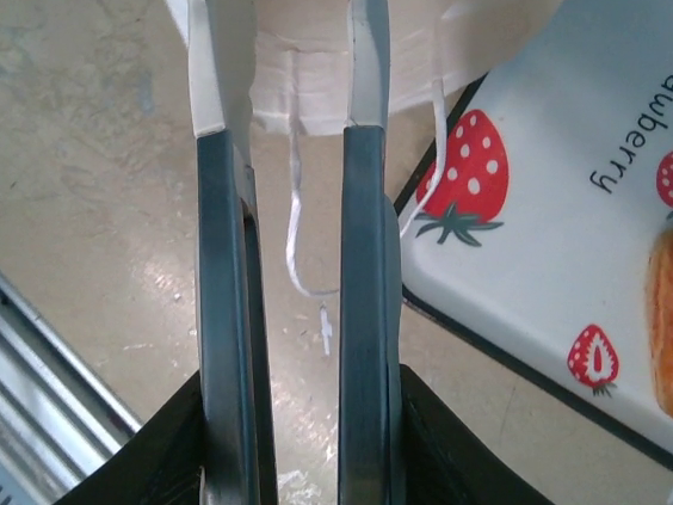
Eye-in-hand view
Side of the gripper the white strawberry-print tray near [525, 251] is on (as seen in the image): right
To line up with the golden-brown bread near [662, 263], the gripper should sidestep right.
